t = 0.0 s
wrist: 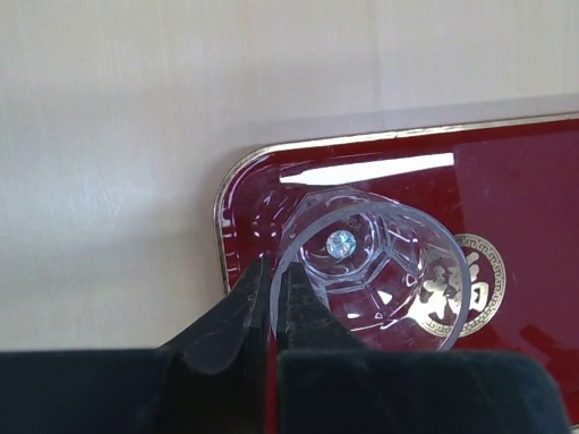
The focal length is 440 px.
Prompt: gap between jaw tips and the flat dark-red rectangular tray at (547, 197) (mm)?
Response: Approximately 166 millimeters.

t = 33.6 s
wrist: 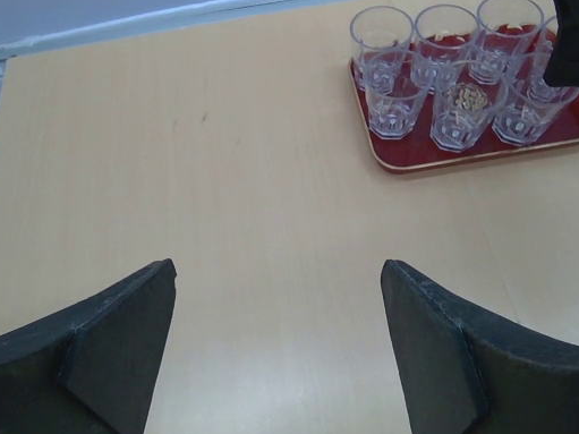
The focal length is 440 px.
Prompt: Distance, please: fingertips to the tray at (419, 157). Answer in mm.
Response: Approximately 338 millimeters.

